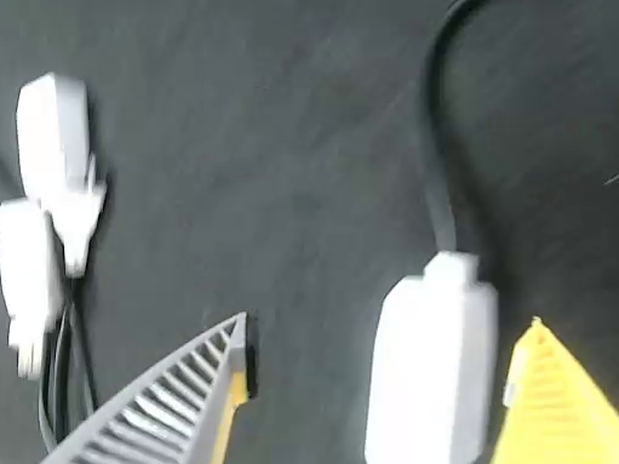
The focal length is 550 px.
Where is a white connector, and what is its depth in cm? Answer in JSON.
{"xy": [32, 290], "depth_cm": 26.3}
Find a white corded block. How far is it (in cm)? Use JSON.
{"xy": [435, 336], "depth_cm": 13.6}
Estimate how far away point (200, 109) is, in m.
0.231
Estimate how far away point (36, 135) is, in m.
0.270
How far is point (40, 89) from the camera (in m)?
0.270
